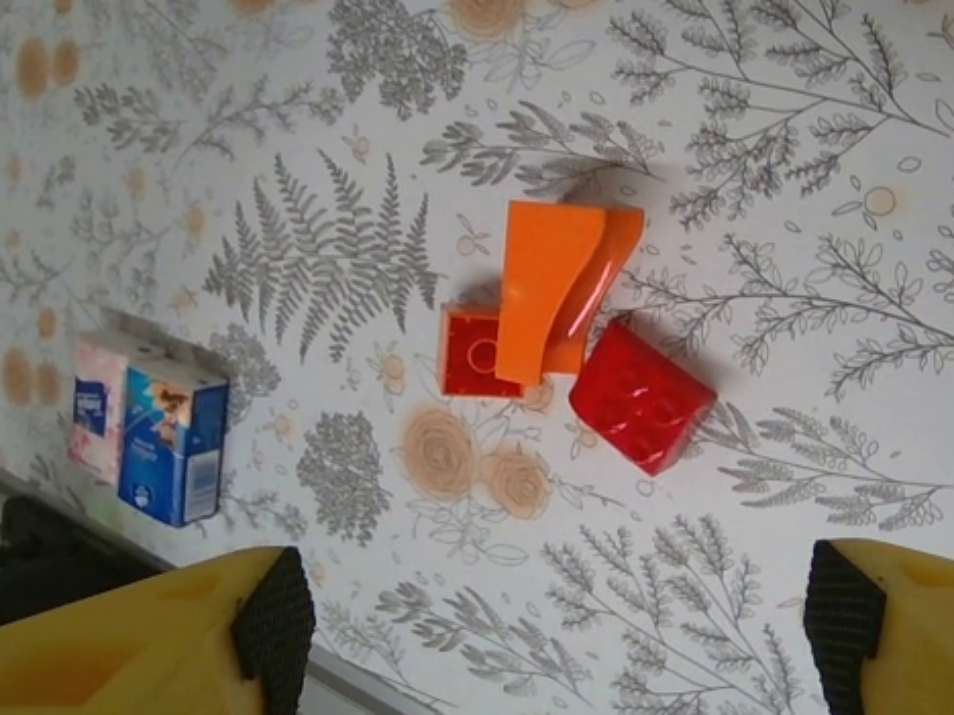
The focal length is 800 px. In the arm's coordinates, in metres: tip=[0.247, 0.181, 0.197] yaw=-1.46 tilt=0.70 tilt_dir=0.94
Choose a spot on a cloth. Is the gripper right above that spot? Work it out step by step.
Cloth: at (912, 92)
Where the gripper would land: (865, 392)
Error right in the picture ~ 0.016 m
Error up in the picture ~ 0.091 m
Picture right, in the arm's axes = (cos(yaw), sin(yaw)) = (cos(-1.46), sin(-1.46)) = (0.111, -0.994)
Picture up, in the arm's axes = (-sin(yaw), cos(yaw)) = (0.994, 0.111)
Move = error right * picture right + error up * picture up = 0.016 * (0.111, -0.994) + 0.091 * (0.994, 0.111) = (0.092, -0.006) m
New position = tip + move = (0.247, 0.181) + (0.092, -0.006) = (0.339, 0.175) m
Length of the move = sqrt(0.092**2 + (-0.006)**2) = 0.092 m
Lined up (within 0.02 m)? 0.092 >= 0.02, so no
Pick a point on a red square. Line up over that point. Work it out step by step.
Red square: at (639, 392)
Where the gripper would land: (865, 392)
Error right in the picture ~ -0.070 m
Error up in the picture ~ -0.001 m
Picture right, in the arm's axes = (cos(yaw), sin(yaw)) = (cos(-1.46), sin(-1.46)) = (0.111, -0.994)
Picture up, in the arm's axes = (-sin(yaw), cos(yaw)) = (0.994, 0.111)
Move = error right * picture right + error up * picture up = -0.070 * (0.111, -0.994) + (-0.001) * (0.994, 0.111) = (-0.009, 0.069) m
New position = tip + move = (0.247, 0.181) + (-0.009, 0.069) = (0.238, 0.250) m
Length of the move = sqrt((-0.009)**2 + 0.069**2) = 0.070 m
Already lined up (within 0.02 m)? 0.070 >= 0.02, so no
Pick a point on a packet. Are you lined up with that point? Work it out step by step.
Packet: at (149, 424)
Where the gripper would land: (865, 392)
Error right in the picture ~ -0.338 m
Error up in the picture ~ -0.031 m
Picture right, in the arm's axes = (cos(yaw), sin(yaw)) = (cos(-1.46), sin(-1.46)) = (0.111, -0.994)
Picture up, in the arm's axes = (-sin(yaw), cos(yaw)) = (0.994, 0.111)
Move = error right * picture right + error up * picture up = -0.338 * (0.111, -0.994) + (-0.031) * (0.994, 0.111) = (-0.068, 0.333) m
New position = tip + move = (0.247, 0.181) + (-0.068, 0.333) = (0.179, 0.514) m
Length of the move = sqrt((-0.068)**2 + 0.333**2) = 0.340 m
Lined up (within 0.02 m)? 0.340 >= 0.02, so no
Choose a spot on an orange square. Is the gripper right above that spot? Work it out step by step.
Orange square: at (471, 353)
Where the gripper would land: (865, 392)
Error right in the picture ~ -0.136 m
Error up in the picture ~ 0.010 m
Picture right, in the arm's axes = (cos(yaw), sin(yaw)) = (cos(-1.46), sin(-1.46)) = (0.111, -0.994)
Picture up, in the arm's axes = (-sin(yaw), cos(yaw)) = (0.994, 0.111)
Move = error right * picture right + error up * picture up = -0.136 * (0.111, -0.994) + 0.010 * (0.994, 0.111) = (-0.005, 0.136) m
New position = tip + move = (0.247, 0.181) + (-0.005, 0.136) = (0.242, 0.317) m
Length of the move = sqrt((-0.005)**2 + 0.136**2) = 0.136 m
Lined up (within 0.02 m)? 0.136 >= 0.02, so no
